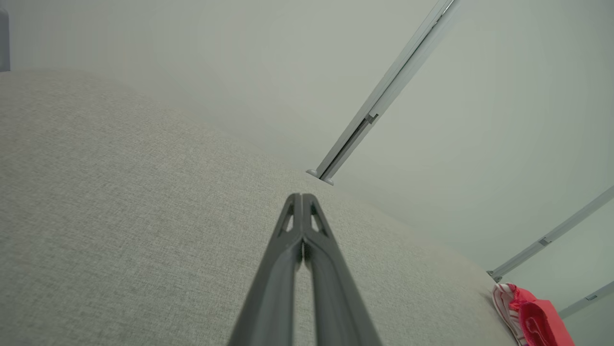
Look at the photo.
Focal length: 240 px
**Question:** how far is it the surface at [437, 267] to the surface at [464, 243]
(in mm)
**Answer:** Around 707mm

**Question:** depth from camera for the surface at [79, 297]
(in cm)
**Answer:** Around 13.4cm

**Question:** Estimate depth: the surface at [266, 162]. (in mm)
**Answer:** Around 394mm

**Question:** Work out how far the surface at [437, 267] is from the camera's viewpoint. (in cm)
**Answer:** Around 43.0cm

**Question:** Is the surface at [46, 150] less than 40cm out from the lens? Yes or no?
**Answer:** Yes

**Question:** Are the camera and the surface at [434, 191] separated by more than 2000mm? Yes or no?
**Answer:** No

